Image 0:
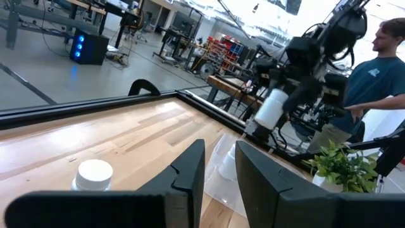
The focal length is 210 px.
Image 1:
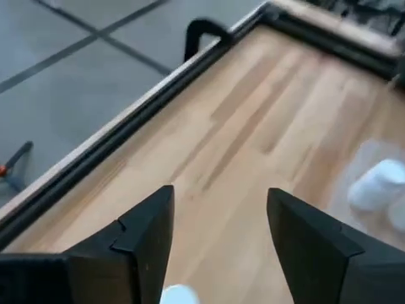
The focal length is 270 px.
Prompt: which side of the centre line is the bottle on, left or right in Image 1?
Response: right

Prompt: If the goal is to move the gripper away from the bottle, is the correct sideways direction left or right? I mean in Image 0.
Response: right

